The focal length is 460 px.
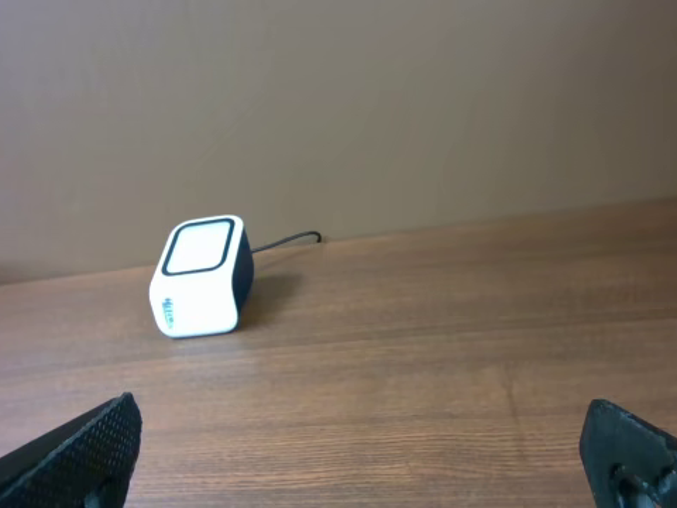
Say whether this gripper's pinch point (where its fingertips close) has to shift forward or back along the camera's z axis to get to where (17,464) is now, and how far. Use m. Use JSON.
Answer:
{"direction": "back", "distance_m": 0.028}

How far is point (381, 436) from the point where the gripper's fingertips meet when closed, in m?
0.246

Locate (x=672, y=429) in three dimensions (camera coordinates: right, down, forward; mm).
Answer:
(212, 111, 277)

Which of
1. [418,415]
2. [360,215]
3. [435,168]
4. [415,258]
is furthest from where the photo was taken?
[360,215]

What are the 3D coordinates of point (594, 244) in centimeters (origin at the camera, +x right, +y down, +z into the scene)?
(28.7, -1.0, 49.7)

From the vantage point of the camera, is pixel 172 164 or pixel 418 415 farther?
pixel 172 164

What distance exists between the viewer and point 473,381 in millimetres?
351

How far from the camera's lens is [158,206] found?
2.133ft

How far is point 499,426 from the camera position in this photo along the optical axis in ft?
1.009

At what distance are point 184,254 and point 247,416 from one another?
20.7 cm

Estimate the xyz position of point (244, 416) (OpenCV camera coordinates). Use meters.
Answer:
(-0.074, 0.129, 0.365)

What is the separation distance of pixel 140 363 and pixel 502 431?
34.4 cm

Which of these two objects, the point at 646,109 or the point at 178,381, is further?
the point at 646,109

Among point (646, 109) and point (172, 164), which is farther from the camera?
point (172, 164)

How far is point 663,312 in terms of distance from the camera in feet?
1.238

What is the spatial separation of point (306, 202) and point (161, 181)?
0.200 metres

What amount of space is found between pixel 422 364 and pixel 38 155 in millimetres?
584

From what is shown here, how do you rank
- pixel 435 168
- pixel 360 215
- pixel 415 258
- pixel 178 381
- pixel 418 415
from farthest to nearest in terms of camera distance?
pixel 360 215
pixel 435 168
pixel 415 258
pixel 178 381
pixel 418 415

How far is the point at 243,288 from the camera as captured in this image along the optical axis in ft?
1.658

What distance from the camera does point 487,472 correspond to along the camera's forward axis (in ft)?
0.916

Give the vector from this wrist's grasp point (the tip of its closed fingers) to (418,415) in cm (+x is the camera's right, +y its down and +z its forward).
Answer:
(5.4, 8.3, 23.6)

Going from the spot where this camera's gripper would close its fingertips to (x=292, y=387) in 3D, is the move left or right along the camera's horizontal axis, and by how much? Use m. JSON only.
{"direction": "left", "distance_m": 0.042}

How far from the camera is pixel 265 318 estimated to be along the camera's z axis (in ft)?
1.610

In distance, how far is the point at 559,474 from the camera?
26.7 cm

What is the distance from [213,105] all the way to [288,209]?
0.162 m

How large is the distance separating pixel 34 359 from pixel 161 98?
335mm

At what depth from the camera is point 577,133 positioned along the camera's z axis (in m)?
0.546
